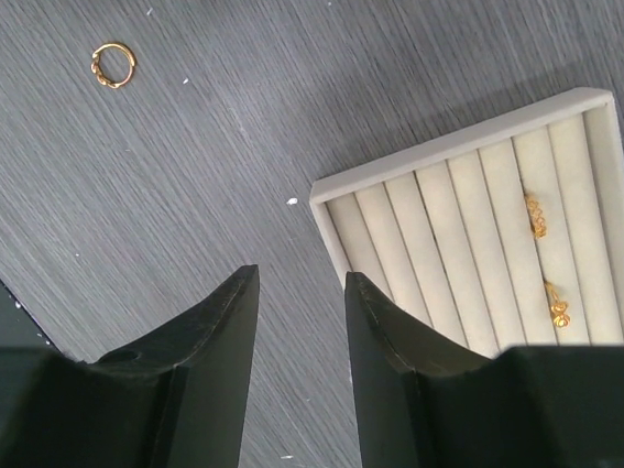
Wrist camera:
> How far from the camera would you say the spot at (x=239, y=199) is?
23.2cm
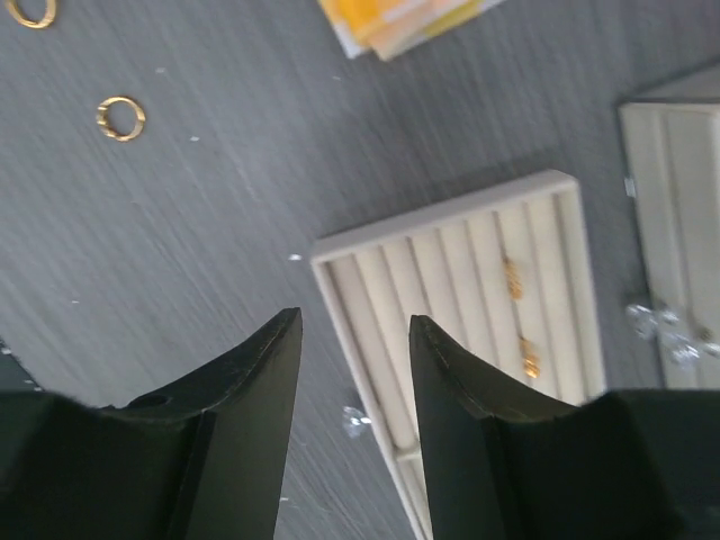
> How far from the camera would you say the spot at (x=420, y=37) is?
20.3cm
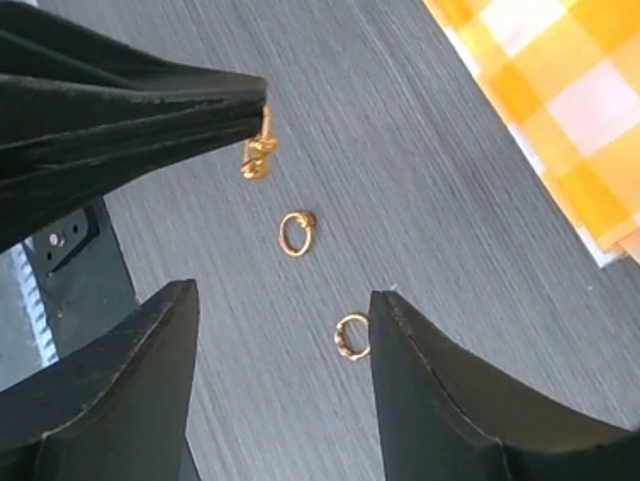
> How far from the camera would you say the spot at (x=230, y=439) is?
37.3cm
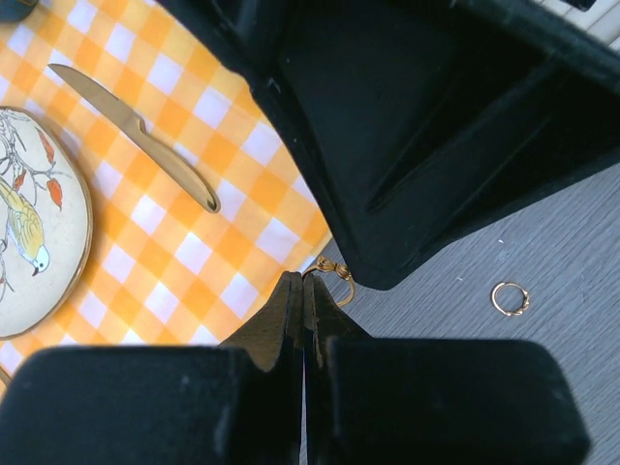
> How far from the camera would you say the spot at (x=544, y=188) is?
7.5cm
